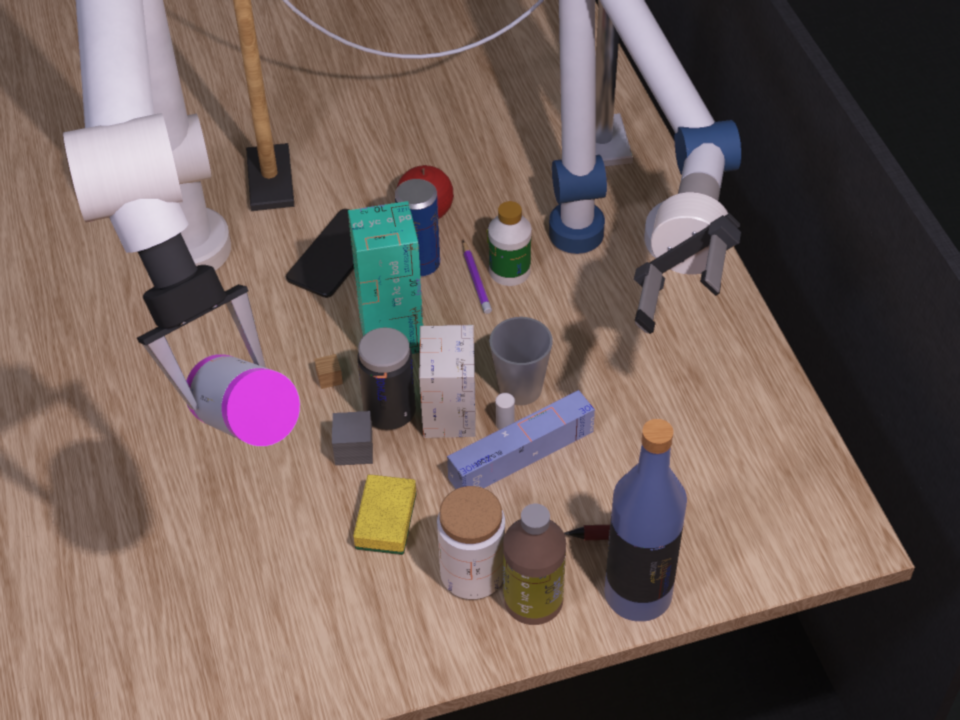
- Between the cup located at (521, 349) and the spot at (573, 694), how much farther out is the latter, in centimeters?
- 54 centimeters
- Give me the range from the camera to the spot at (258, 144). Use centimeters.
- 215 centimeters
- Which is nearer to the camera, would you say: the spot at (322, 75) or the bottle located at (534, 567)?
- the bottle located at (534, 567)
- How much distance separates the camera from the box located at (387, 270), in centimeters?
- 189 centimeters
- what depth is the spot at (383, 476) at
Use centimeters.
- 186 centimeters
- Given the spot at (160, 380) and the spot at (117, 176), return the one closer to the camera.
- the spot at (117, 176)
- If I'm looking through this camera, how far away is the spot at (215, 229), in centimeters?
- 211 centimeters
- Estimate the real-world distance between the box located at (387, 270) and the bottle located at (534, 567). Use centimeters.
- 42 centimeters
